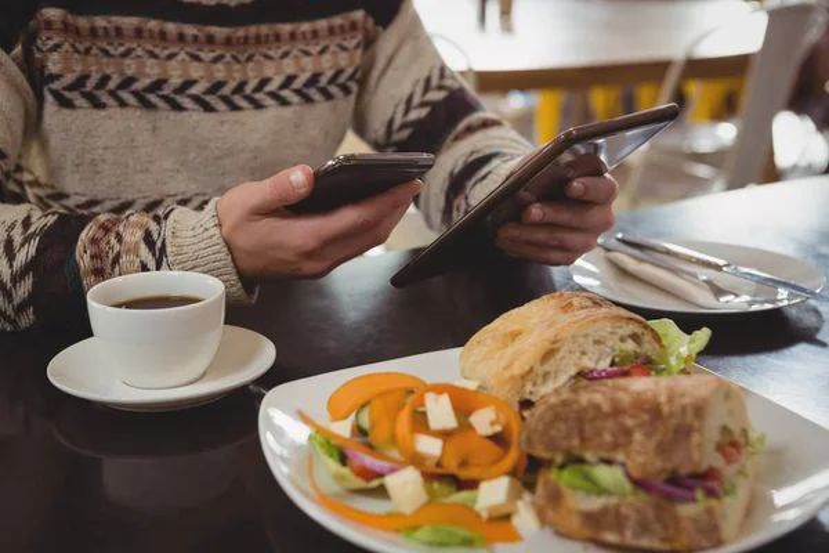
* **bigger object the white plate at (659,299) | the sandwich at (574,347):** The white plate.
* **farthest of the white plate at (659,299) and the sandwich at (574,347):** The white plate.
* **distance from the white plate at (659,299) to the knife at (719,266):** 6.4 cm.
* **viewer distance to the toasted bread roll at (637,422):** 62.9 cm.
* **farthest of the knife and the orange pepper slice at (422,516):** The knife.
